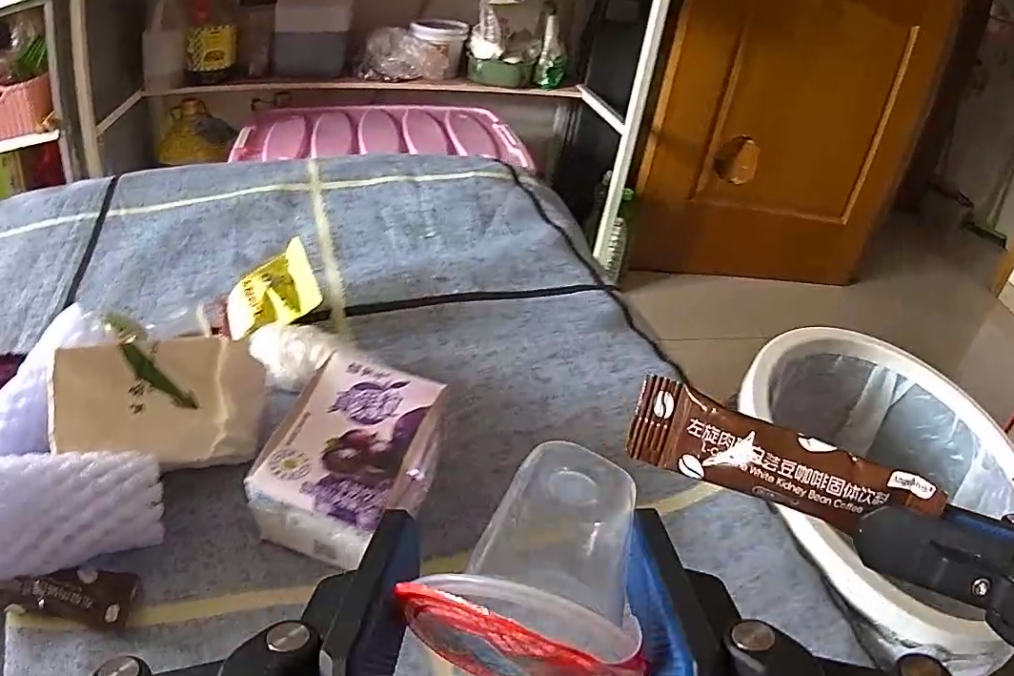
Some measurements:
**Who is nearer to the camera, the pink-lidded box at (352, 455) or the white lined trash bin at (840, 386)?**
The pink-lidded box

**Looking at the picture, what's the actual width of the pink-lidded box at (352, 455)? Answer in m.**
0.057 metres

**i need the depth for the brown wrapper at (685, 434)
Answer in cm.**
14.7 centimetres

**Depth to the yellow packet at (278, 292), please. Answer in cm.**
26.4 centimetres

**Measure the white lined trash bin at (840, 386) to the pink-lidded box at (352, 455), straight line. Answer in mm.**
343 millimetres

